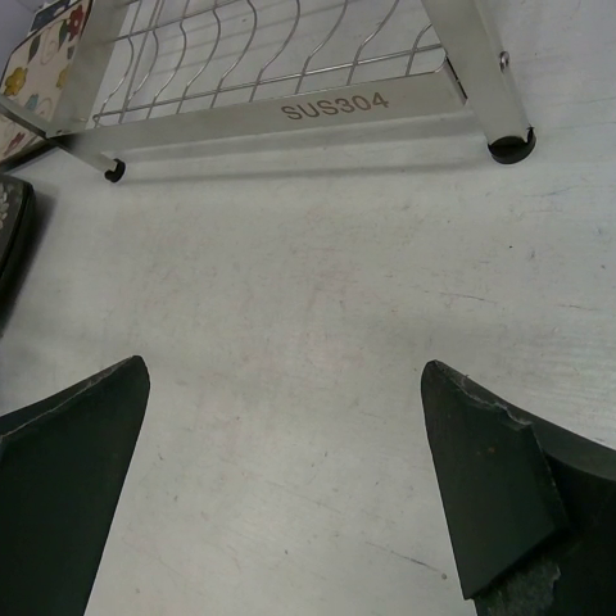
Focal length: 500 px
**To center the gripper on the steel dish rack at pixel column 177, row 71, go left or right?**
Left, as far as I can tell.

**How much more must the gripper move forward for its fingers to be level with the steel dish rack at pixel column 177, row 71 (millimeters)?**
403mm.

